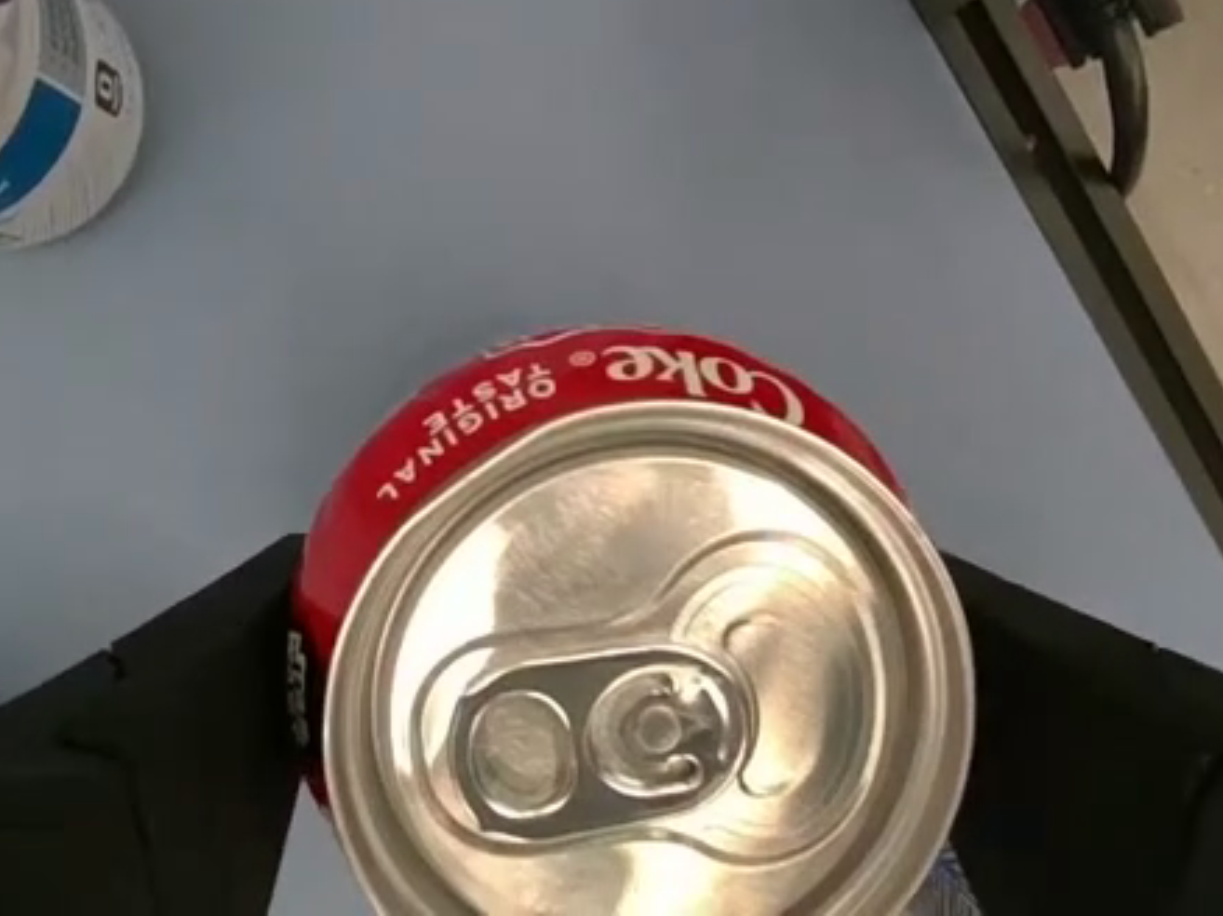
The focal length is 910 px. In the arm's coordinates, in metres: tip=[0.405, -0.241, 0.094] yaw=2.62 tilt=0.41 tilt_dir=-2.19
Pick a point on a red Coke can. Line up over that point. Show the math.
Red Coke can: at (638, 666)
Spot straight below the gripper: (602, 579)
Offset right in the image ≈ -0.002 m
Offset up in the image ≈ -0.002 m
Image right, in the arm's axes = (cos(yaw), sin(yaw)) = (cos(2.62), sin(2.62)) = (-0.867, 0.498)
Image up, in the arm's axes = (-sin(yaw), cos(yaw)) = (-0.498, -0.867)
Move = offset right · image right + offset up · image up = -0.002 · (-0.867, 0.498) + (-0.002) · (-0.498, -0.867) = (0.003, 0.001) m
Target = tip + move = (0.405, -0.241) + (0.003, 0.001) = (0.408, -0.240) m
Length of the move = √(0.003² + 0.001²) = 0.003 m
Lined up already (within 0.02 m)? 0.003 < 0.02, so yes
